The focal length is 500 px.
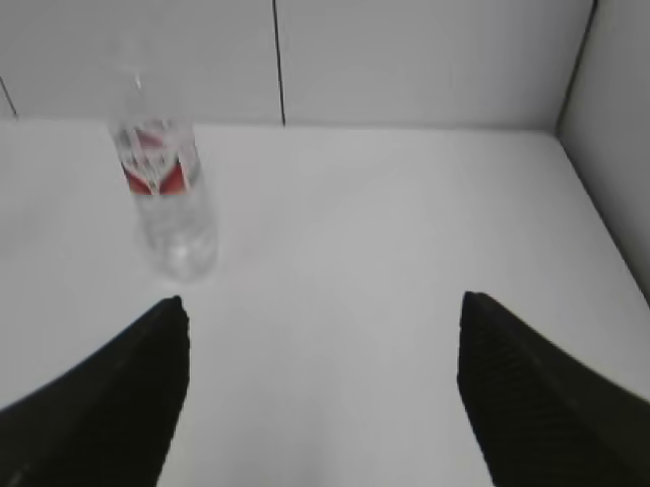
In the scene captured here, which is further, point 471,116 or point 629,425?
point 471,116

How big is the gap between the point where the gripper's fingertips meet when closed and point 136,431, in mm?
47

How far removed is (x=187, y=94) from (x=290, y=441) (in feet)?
1.725

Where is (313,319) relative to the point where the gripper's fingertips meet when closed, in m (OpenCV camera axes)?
(-0.012, 0.061, 0.337)

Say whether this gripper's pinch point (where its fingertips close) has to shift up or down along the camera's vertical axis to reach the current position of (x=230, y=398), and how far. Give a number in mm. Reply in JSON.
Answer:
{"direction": "down", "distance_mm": 114}

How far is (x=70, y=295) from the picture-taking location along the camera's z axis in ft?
1.543

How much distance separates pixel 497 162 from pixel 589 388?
1.945 feet

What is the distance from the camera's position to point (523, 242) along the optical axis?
534mm

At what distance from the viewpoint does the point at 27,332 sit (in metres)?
0.440

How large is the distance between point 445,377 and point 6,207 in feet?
1.621

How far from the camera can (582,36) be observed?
2.092ft

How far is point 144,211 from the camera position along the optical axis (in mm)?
472

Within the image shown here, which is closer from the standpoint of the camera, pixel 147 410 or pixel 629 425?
pixel 629 425

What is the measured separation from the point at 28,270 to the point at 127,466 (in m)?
0.480

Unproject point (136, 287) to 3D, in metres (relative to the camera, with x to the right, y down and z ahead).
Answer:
(-0.183, 0.060, 0.479)

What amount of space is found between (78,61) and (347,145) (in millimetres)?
393

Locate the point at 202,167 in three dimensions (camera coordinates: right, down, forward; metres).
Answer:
(-0.154, -0.070, 0.614)

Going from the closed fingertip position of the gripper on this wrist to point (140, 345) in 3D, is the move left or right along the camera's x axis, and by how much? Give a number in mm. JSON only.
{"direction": "left", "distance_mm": 34}

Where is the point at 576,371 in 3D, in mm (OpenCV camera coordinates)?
(41, 24, 83)

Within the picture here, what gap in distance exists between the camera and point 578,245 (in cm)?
53.3

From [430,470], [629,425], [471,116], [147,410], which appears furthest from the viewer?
[471,116]

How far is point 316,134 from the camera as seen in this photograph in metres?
0.672

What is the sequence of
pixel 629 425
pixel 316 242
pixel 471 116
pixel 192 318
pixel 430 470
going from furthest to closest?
pixel 471 116, pixel 316 242, pixel 192 318, pixel 430 470, pixel 629 425

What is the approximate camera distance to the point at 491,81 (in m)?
0.689

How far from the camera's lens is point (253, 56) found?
678mm

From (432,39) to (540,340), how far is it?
0.624m
